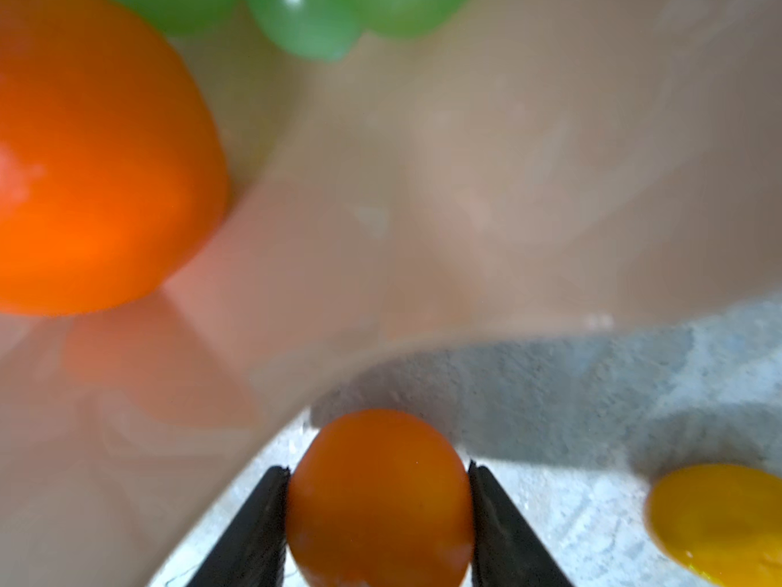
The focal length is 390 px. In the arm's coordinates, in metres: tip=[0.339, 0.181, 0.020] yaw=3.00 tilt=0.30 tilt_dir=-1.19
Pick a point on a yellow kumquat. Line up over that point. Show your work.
Yellow kumquat: pixel (755, 536)
Going straight down, the gripper lands at: (370, 487)
Offset right in the picture ≈ 0.079 m
Offset up in the picture ≈ 0.002 m
Picture right, in the arm's axes = (cos(yaw), sin(yaw)) = (cos(3.00), sin(3.00)) = (-0.990, 0.141)
Picture up, in the arm's axes = (-sin(yaw), cos(yaw)) = (-0.141, -0.990)
Move = offset right × picture right + offset up × picture up = 0.079 × (-0.990, 0.141) + 0.002 × (-0.141, -0.990) = (-0.078, 0.009) m
New position = tip + move = (0.339, 0.181) + (-0.078, 0.009) = (0.261, 0.190) m
Length of the move = √((-0.078)² + 0.009²) = 0.079 m
Already lined up (within 0.02 m)? 0.079 ≥ 0.02, so no
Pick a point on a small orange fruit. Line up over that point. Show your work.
Small orange fruit: pixel (378, 523)
Going straight down, the gripper lands at: (370, 487)
Offset right in the picture ≈ 0.005 m
Offset up in the picture ≈ 0.010 m, ignoring height (the point only appears below the landing spot because of the viewpoint)
Picture right, in the arm's axes = (cos(yaw), sin(yaw)) = (cos(3.00), sin(3.00)) = (-0.990, 0.141)
Picture up, in the arm's axes = (-sin(yaw), cos(yaw)) = (-0.141, -0.990)
Move = offset right × picture right + offset up × picture up = 0.005 × (-0.990, 0.141) + 0.010 × (-0.141, -0.990) = (-0.006, -0.009) m
New position = tip + move = (0.339, 0.181) + (-0.006, -0.009) = (0.333, 0.172) m
Length of the move = √((-0.006)² + (-0.009)²) = 0.011 m
Already lined up (within 0.02 m)? 0.011 < 0.02, so yes
